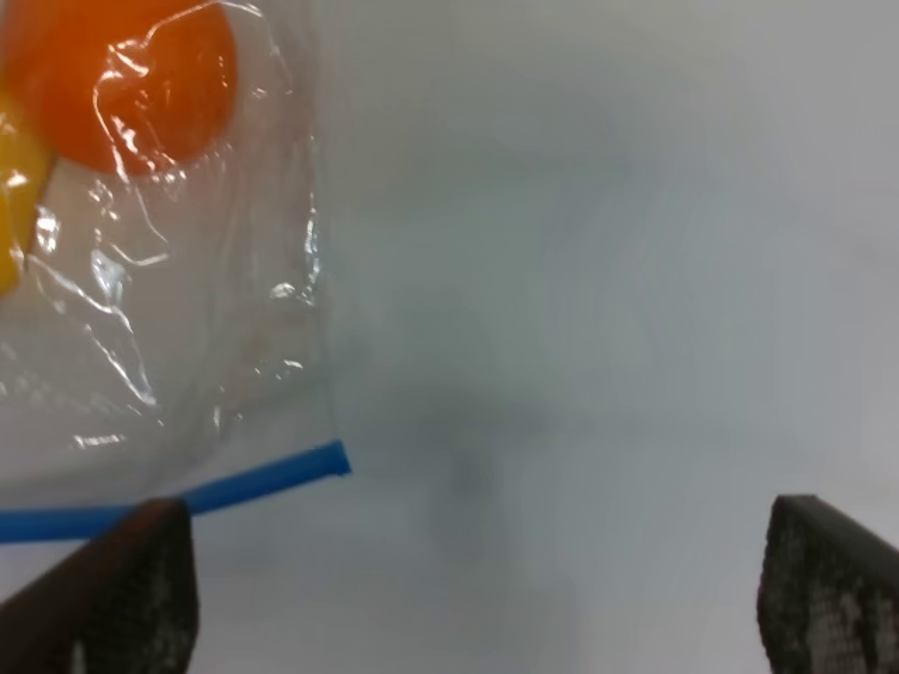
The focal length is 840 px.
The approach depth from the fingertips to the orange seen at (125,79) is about 8.1 inches.
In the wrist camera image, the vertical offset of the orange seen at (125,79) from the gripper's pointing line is 1.8 inches up.
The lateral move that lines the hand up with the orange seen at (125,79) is 4.5 inches to the left.
